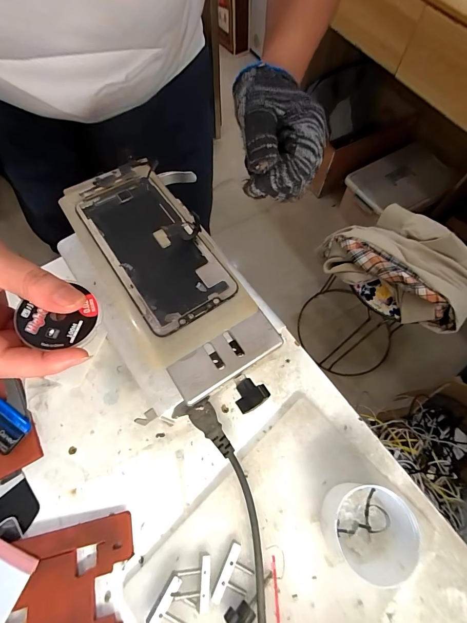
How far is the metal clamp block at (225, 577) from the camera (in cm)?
25.8
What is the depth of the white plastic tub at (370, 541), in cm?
25.6
